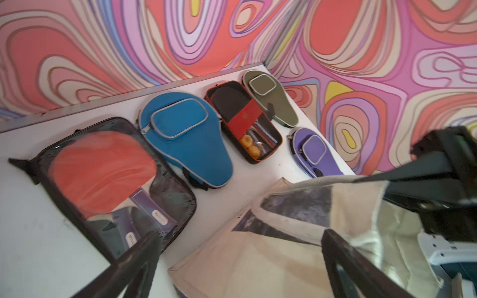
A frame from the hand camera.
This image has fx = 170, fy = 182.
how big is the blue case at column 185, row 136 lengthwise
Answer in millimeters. 286 millimeters
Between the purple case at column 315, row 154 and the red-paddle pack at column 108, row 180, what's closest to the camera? the red-paddle pack
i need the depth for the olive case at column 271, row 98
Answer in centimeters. 68.4 centimeters
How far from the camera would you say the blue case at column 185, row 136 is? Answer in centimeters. 43.1 centimeters
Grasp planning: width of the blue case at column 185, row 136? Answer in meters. 0.189 meters
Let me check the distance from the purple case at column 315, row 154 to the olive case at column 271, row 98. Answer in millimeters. 269 millimeters
